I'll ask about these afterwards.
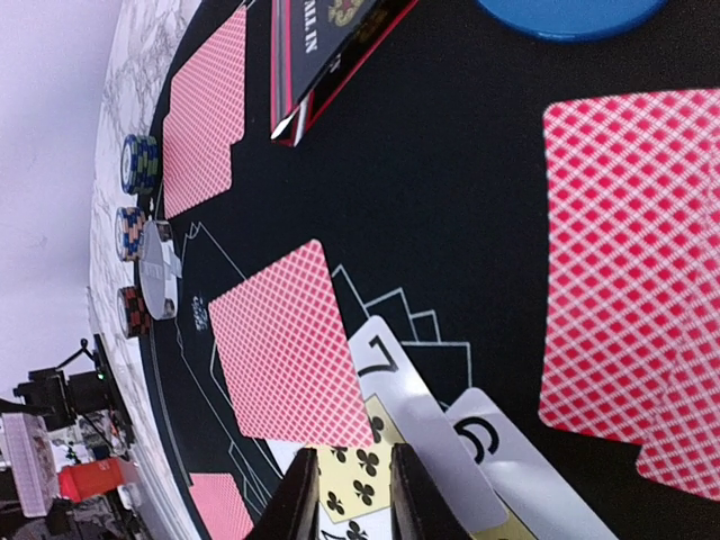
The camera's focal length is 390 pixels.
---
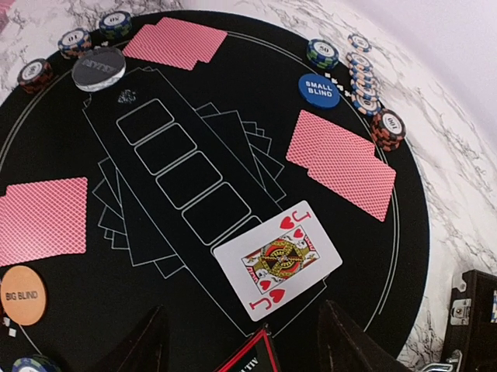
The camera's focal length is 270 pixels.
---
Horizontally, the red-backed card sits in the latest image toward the left.
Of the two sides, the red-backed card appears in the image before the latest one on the right.
